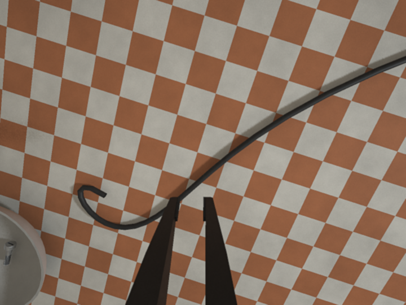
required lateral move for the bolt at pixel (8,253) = left
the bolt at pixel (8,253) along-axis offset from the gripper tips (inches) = 1.5
